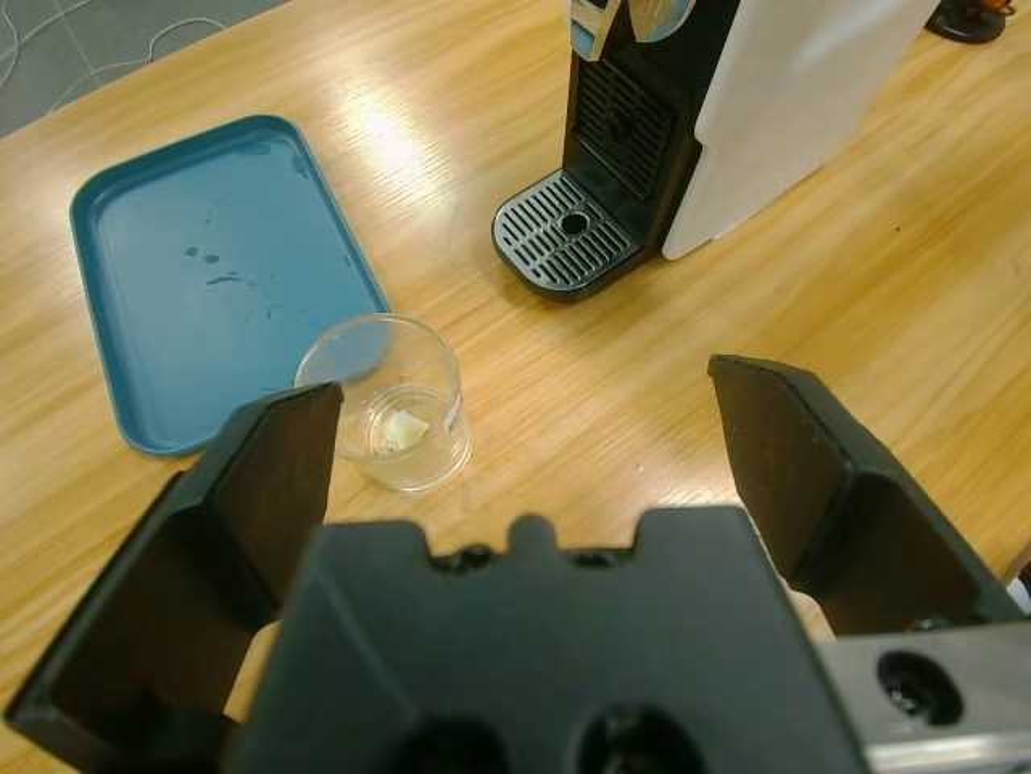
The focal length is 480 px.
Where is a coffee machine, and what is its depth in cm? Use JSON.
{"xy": [706, 104], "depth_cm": 21.4}
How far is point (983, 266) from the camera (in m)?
0.342
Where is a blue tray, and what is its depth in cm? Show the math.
Location: (219, 257)
Edge pixels: (96, 336), (341, 214)
Span in the image = sqrt((341 - 96)**2 + (336 - 214)**2) = 274 px
Actual span ~ 17.4 cm
Distance = focal length * actual span / span in the image = 480 * 17.4 / 274 = 30.5 cm
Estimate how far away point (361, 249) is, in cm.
33.5
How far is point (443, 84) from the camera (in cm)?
39.0
